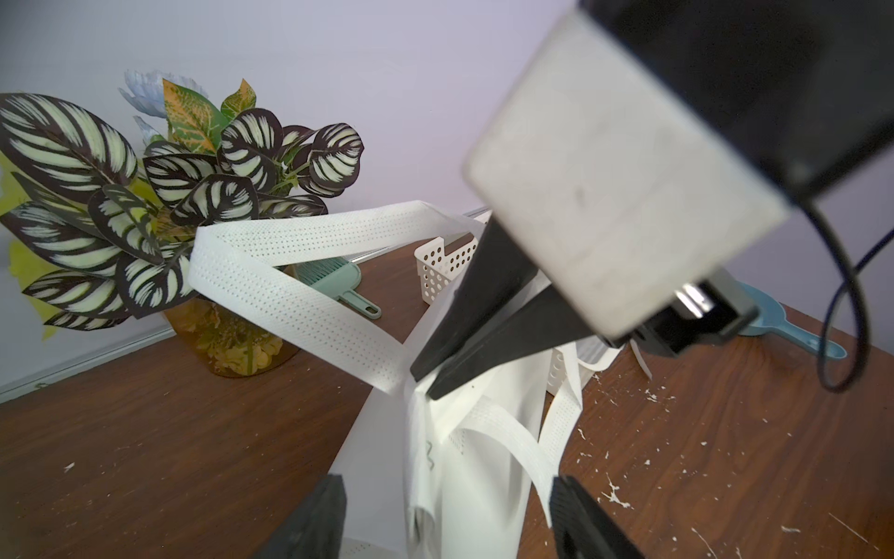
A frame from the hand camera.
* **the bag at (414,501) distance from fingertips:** 15 mm
